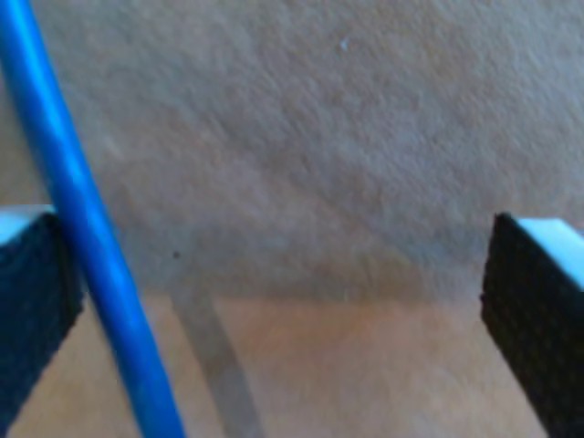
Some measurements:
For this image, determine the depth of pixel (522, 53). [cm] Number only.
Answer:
14
